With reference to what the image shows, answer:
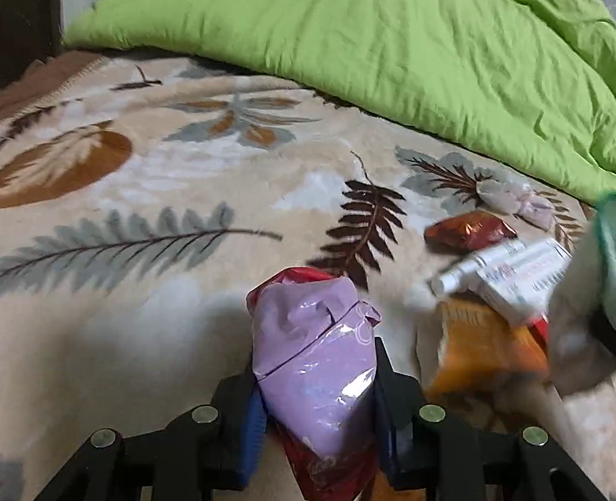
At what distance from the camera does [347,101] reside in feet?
1.373

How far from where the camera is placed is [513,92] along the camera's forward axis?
1.383 ft

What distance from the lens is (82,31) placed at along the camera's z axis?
37.4 centimetres

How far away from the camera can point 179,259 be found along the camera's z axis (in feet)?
0.669

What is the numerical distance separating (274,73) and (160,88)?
0.482ft

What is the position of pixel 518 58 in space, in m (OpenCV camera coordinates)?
(0.339, -0.317, 0.422)

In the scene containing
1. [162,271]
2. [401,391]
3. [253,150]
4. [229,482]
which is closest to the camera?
[229,482]

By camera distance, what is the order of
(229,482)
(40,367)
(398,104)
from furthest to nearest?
(398,104), (40,367), (229,482)

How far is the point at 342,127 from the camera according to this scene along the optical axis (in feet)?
1.201

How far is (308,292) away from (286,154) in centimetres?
18.9

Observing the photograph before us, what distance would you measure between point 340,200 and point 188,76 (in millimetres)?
291

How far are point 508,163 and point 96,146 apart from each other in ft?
1.614

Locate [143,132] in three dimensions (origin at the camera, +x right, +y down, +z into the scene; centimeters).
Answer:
(-15.5, -11.1, 28.5)

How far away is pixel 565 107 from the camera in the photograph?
44.6 cm

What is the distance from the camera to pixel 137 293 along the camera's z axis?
18.3 centimetres

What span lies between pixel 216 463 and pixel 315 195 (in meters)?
0.205

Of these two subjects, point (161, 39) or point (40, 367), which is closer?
point (40, 367)

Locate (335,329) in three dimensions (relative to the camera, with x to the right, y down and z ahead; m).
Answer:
(0.008, 0.024, 0.104)

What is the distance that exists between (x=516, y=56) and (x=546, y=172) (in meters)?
0.205

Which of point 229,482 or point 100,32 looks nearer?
point 229,482

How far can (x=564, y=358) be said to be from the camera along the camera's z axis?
132 mm

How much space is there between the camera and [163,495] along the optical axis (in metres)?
0.051

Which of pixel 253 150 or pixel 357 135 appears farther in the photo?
pixel 357 135
